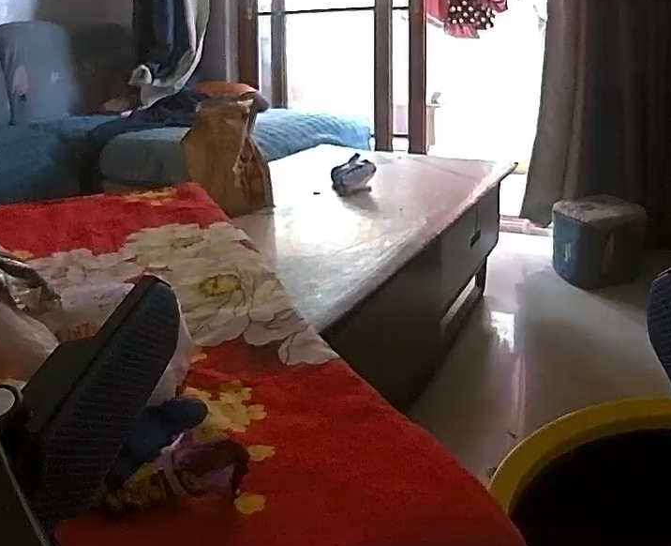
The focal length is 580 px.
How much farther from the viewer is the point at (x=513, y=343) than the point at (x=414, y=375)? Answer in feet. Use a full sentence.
The additional distance from the camera to the point at (x=513, y=343), beyond the point at (x=414, y=375), is 0.9 feet.
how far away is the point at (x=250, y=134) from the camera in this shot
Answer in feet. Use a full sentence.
The distance from the camera to the point at (x=250, y=134) is 4.2 feet.
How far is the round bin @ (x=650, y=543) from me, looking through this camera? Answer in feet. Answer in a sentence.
The distance between the camera and the round bin @ (x=650, y=543) comes out to 1.4 feet.
